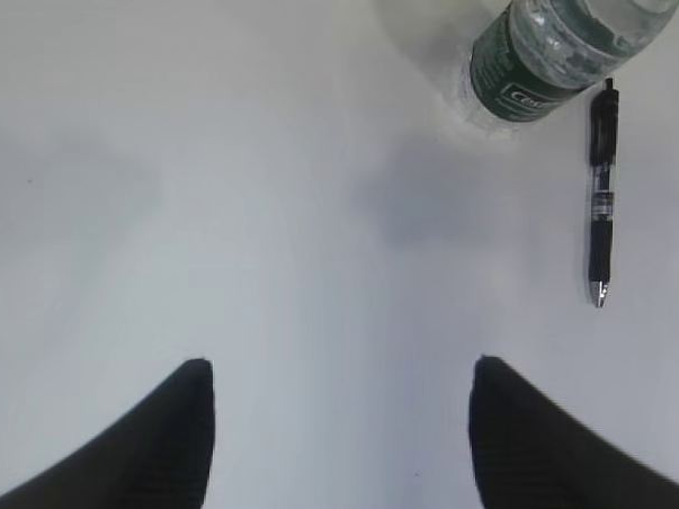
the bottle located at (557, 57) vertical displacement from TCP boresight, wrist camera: Up by 2.5 inches.
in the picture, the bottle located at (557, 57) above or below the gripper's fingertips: Above.
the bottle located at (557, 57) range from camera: 10.1 inches.
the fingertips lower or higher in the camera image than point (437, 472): Higher.
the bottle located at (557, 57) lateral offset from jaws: Right by 3.9 inches.
